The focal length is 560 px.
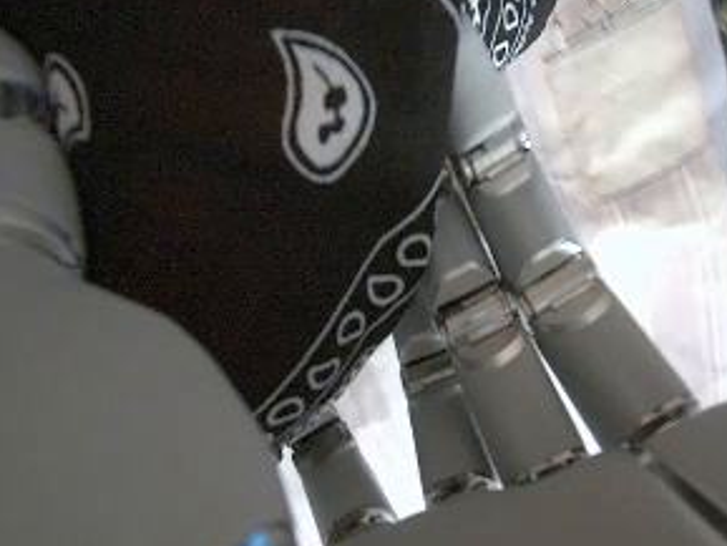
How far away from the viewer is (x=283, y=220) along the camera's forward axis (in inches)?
3.45

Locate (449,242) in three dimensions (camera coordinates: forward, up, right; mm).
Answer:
(108, 5, 17)

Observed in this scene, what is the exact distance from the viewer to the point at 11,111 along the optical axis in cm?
7.9

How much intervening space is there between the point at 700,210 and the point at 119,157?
0.483 metres

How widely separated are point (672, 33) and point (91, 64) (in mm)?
469

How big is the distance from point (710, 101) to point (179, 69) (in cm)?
48.1

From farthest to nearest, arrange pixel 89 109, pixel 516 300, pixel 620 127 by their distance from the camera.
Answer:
pixel 620 127 > pixel 516 300 > pixel 89 109

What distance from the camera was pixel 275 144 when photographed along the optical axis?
85 mm

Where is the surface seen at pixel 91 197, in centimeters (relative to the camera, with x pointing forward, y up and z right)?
(8.2, 0.9, -3.7)

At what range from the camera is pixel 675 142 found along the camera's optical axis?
1.468ft

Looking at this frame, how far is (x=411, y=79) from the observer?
0.089 metres

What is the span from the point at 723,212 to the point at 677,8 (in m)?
0.148

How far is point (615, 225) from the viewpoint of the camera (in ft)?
1.463

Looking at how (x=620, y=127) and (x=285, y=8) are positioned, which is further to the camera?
(x=620, y=127)

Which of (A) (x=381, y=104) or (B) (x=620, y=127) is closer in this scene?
(A) (x=381, y=104)

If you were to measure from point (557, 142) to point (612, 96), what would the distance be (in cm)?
5.2

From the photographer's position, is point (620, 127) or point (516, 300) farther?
point (620, 127)

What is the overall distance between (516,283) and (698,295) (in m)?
0.450

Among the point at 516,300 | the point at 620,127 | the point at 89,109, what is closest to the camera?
the point at 89,109

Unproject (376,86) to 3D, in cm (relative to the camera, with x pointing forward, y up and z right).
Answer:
(8.8, 2.5, 0.2)

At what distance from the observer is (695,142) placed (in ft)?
1.473

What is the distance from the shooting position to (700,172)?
1.480 feet

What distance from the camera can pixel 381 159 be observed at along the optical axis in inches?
3.55
